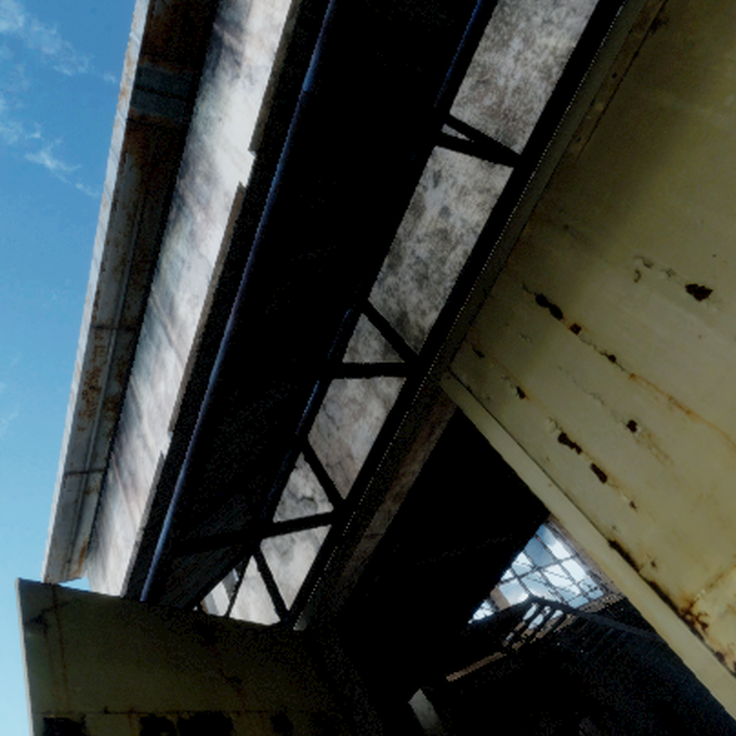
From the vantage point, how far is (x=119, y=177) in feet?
24.9

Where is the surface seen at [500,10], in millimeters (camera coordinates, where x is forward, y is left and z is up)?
(3374, -795, 2172)

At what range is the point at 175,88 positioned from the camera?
725 cm

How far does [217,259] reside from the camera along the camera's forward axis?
22.2 feet

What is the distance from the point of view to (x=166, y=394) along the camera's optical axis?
26.7 ft

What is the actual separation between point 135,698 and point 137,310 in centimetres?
683

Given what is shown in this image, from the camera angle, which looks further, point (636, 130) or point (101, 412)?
point (101, 412)

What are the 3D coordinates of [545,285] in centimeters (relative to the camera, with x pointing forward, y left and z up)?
(317, -97, 46)

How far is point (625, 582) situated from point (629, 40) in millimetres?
2608

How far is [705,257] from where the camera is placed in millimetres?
2516

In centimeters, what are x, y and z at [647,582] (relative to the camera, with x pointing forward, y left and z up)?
(279, -129, -98)

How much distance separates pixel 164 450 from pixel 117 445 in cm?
246

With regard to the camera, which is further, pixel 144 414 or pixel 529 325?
pixel 144 414

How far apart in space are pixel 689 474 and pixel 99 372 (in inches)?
349

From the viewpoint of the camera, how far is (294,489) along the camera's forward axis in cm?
540

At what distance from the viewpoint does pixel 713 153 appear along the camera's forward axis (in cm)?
247

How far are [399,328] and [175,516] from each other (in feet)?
6.28

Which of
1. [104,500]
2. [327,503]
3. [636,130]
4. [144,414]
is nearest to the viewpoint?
[636,130]

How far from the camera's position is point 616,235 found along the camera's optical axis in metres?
2.83

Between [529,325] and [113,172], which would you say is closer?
[529,325]

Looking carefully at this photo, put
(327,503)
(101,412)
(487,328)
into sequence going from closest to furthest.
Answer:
(487,328) < (327,503) < (101,412)

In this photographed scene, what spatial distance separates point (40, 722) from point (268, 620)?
3336 millimetres

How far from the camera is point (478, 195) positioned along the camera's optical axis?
11.7 ft
